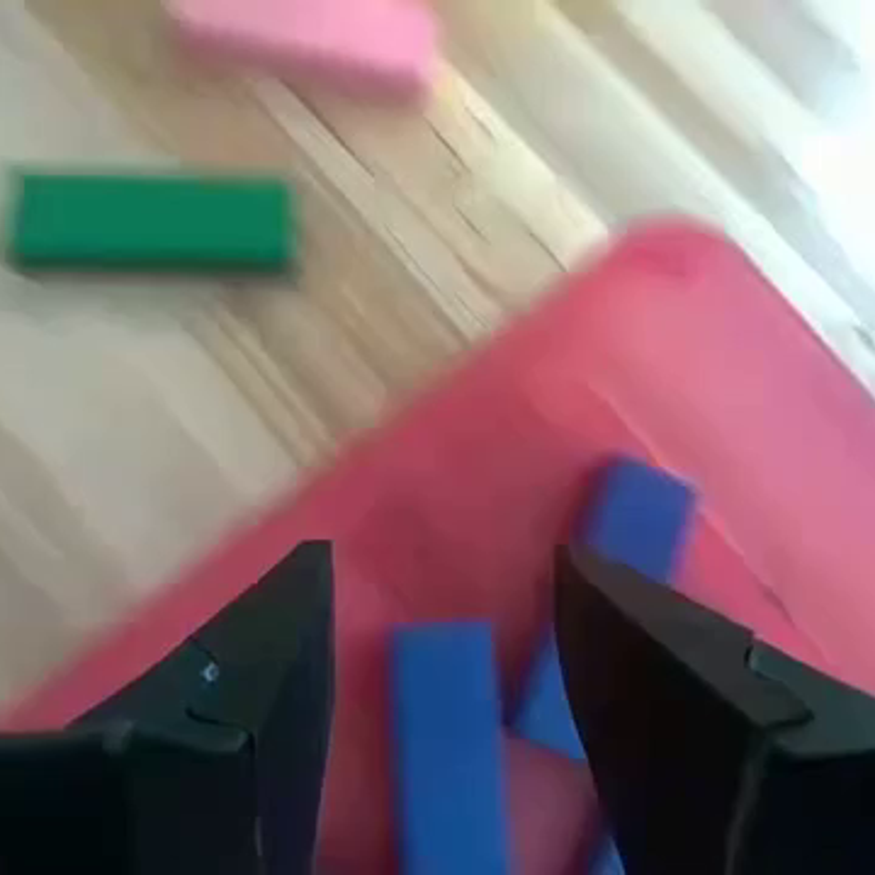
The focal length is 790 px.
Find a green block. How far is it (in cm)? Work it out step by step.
Position in the image: (134, 222)
Edges: (11, 219), (293, 227)
Span in the image = sqrt((293 - 11)**2 + (227 - 219)**2) = 282 px
Actual span ~ 7.1 cm
Distance = focal length * actual span / span in the image = 790 * 7.1 / 282 = 19.9 cm
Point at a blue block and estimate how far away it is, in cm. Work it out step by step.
Position in the image: (448, 708)
Edges: (397, 752), (501, 746)
Span in the image = sqrt((501 - 397)**2 + (752 - 746)**2) = 104 px
Actual span ~ 2.4 cm
Distance = focal length * actual span / span in the image = 790 * 2.4 / 104 = 18.2 cm
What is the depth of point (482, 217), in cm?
23.4
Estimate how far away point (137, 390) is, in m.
0.207
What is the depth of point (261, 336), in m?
0.215
